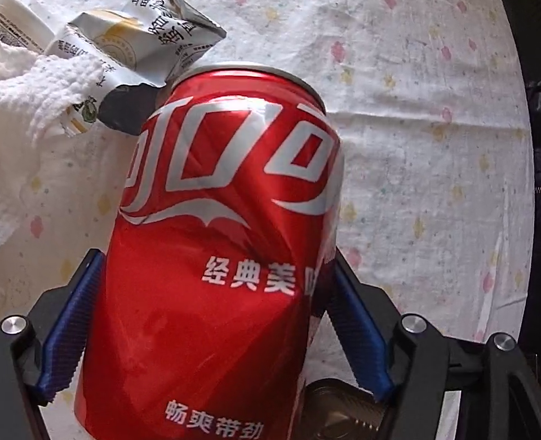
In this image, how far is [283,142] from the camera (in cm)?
7.9

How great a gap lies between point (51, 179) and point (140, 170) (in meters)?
0.079

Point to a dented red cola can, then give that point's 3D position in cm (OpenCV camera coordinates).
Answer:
(223, 265), at (-1.0, 1.0, 7.7)

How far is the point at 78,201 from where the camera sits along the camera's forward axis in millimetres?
135

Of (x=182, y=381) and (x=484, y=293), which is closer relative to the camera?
(x=182, y=381)

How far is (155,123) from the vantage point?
0.084 meters

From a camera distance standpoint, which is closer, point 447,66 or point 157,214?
point 157,214

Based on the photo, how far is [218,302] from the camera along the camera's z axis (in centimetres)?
7.3

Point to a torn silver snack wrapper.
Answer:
(133,39)

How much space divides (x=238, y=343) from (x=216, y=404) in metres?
0.015

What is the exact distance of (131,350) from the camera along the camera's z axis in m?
0.074

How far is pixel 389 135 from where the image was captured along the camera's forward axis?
152 mm

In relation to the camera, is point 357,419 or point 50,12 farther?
point 50,12

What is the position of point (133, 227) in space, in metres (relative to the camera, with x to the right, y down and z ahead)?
(-0.035, 0.003, 0.085)

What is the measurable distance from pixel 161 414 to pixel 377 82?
0.159 meters

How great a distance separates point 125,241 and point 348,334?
2.62 inches

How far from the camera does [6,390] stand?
4.9 cm

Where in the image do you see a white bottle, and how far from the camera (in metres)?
(8,20), 0.090 metres

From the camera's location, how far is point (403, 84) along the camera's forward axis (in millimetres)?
156

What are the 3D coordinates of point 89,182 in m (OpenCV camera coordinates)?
(-0.077, -0.015, 0.136)
